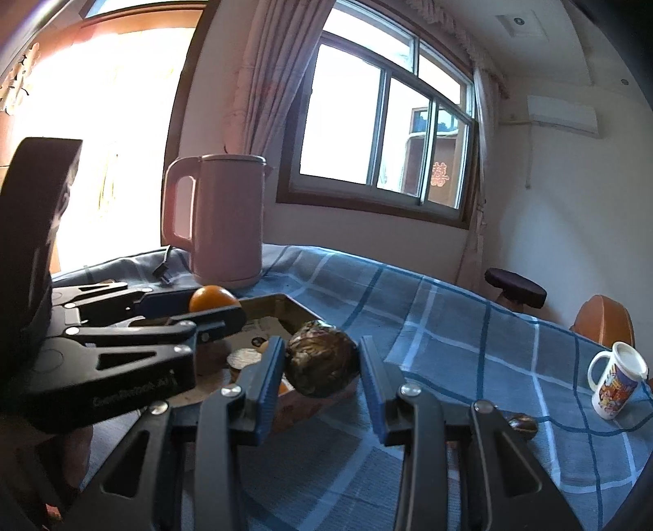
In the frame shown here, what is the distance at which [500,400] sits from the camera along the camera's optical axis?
0.708 ft

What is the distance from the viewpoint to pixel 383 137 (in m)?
1.37

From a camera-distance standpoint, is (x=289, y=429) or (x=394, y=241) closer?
(x=289, y=429)

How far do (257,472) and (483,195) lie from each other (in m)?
2.56

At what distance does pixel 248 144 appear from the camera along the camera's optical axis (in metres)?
0.91

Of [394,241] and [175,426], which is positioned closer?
[175,426]

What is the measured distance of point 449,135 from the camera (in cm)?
173.5

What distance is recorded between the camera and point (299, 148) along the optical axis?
1.12 m

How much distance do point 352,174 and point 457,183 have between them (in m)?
1.26

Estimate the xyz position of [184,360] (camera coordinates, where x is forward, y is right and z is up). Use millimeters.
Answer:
(85, -53, -32)

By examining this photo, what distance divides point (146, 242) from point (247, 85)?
33.58 inches

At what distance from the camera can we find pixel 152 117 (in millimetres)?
770

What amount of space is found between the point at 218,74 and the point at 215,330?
119.9 centimetres

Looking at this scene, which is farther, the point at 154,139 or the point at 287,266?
the point at 154,139

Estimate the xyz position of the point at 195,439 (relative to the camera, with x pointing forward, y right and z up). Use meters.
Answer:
(0.062, -0.041, -0.053)

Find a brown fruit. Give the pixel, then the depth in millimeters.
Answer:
(323, 364), 110 millimeters

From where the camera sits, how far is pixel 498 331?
316 mm

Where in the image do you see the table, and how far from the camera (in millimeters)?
(449,347), 306 millimeters

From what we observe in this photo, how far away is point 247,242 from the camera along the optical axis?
0.42m
